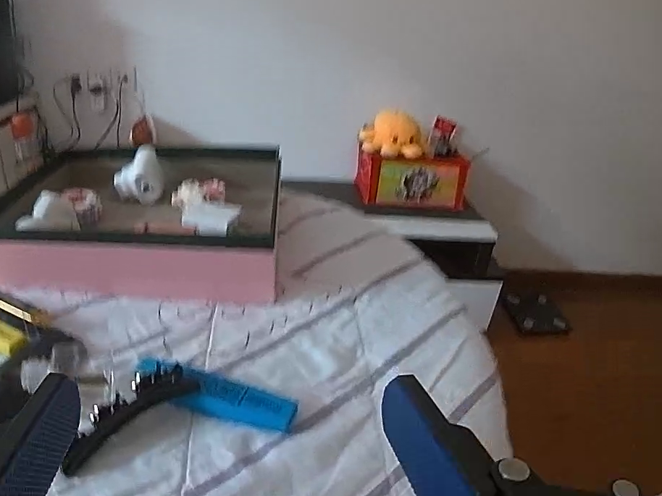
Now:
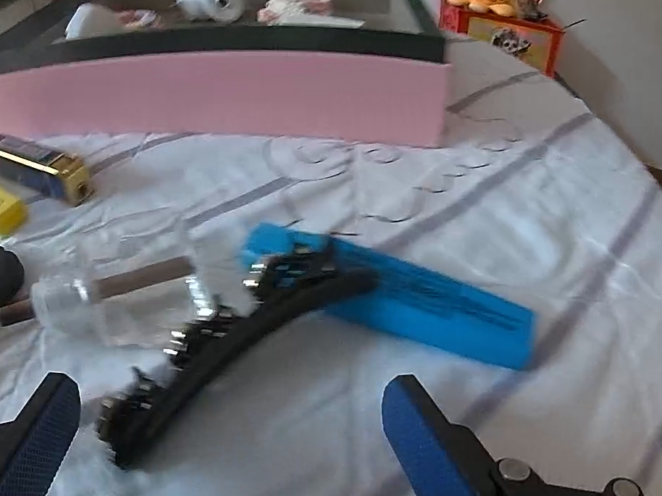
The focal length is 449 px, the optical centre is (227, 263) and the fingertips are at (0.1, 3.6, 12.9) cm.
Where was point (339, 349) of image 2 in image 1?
[182, 422]
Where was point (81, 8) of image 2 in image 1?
[44, 193]
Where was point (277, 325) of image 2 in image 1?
[145, 408]
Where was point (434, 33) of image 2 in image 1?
[271, 232]
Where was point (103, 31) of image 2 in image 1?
[59, 217]
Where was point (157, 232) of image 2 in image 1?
[90, 359]
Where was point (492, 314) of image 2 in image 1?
[269, 404]
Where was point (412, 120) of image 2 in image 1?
[255, 288]
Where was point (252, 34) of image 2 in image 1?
[150, 237]
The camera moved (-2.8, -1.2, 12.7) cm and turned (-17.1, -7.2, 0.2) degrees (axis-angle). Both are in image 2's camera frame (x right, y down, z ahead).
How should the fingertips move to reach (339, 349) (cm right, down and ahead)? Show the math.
In image 1: (182, 422)
Lens distortion: too large to triangulate
Depth ≈ 13.2 cm
Right of the camera = (x − centre x) × depth / focal length = (339 − 227) × 13.2 / 449 = 3.3 cm
Down from the camera = (y − centre y) × depth / focal length = (349 − 263) × 13.2 / 449 = 2.5 cm
Offset = (right, down, depth) − fingertips = (3.3, 2.5, 13.2) − (0.1, 3.6, 12.9) = (3.2, -1.1, 0.3) cm
Between the fingers? maybe
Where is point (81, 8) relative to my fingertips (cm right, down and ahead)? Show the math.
In image 1: (44, 193)
Lens distortion: too large to triangulate
Depth ≈ 24.9 cm
Right of the camera ≈ -9.6 cm
Down from the camera ≈ -16.8 cm
Offset = (right, down, depth) − fingertips = (-9.6, -16.8, 24.9) − (0.1, 3.6, 12.9) = (-9.7, -20.4, 12.0) cm
Between the fingers? no
